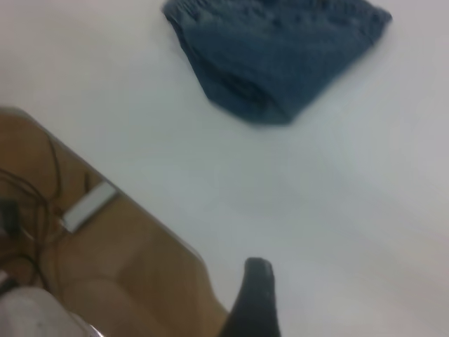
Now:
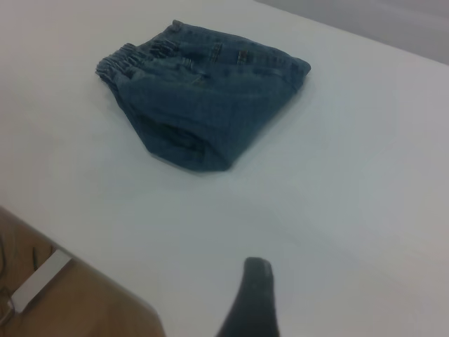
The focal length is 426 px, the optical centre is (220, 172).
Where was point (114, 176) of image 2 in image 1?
[171, 121]
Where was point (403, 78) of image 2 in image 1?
out of view
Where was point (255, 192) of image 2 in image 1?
[314, 151]
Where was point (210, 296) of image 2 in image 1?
[256, 252]
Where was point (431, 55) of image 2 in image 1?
out of view
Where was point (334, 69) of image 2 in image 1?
[418, 21]
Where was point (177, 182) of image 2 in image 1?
[233, 133]
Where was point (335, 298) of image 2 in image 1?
[386, 271]
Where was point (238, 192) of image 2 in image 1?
[295, 150]
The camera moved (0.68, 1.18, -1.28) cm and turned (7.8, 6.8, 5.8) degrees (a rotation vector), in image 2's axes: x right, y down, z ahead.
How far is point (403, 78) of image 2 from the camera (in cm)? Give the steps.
In image 1: out of view, so can't triangulate
Depth ≈ 63.4 cm
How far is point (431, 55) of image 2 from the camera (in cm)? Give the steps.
In image 1: out of view, so can't triangulate
Depth ≈ 77.1 cm
